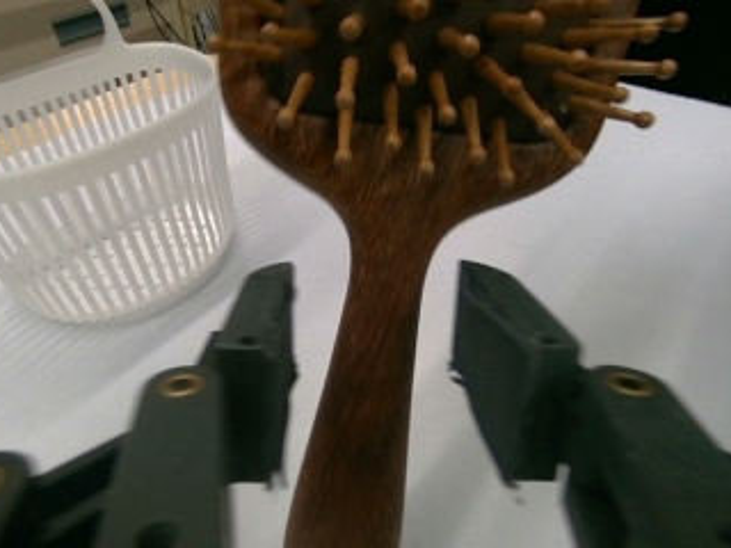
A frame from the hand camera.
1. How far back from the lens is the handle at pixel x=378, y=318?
9.0cm
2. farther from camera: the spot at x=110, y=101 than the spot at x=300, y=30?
yes
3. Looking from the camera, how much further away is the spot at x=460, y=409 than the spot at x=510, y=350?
13.2cm
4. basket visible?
yes
